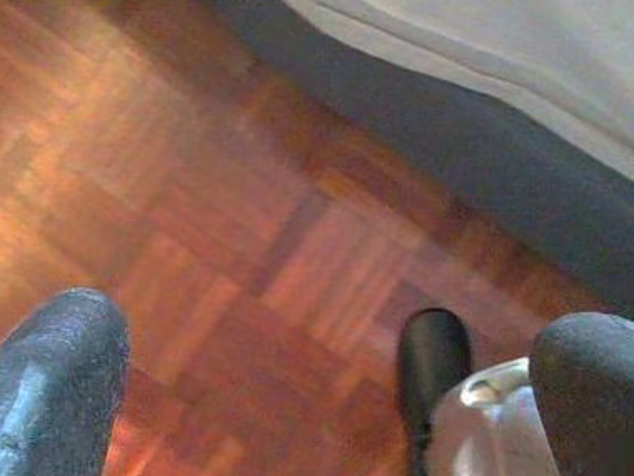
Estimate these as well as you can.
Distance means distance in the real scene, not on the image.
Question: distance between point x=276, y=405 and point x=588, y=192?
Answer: 0.364 m

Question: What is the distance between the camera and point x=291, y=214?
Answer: 0.688 m

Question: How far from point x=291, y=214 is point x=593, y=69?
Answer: 0.365 m

